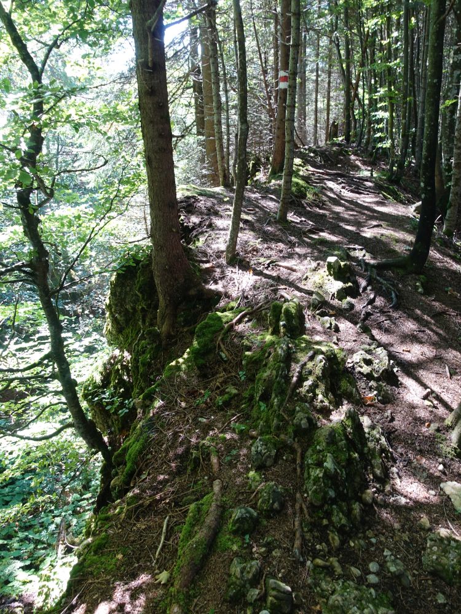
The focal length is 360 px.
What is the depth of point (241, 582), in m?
2.449
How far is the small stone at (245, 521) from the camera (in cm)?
277.3
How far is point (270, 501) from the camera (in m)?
2.889
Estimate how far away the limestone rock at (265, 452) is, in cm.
327.3
